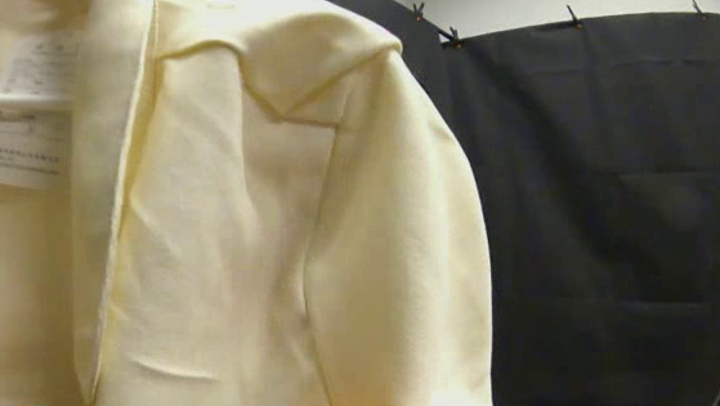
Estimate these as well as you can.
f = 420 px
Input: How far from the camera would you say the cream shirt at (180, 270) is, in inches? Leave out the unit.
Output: 4
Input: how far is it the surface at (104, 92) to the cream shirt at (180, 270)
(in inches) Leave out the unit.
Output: 3
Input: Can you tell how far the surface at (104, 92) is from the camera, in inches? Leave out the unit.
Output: 4
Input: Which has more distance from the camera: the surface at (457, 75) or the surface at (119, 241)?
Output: surface at (457, 75)
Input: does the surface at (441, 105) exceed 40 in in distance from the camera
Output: yes
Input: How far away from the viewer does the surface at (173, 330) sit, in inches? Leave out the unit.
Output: 4
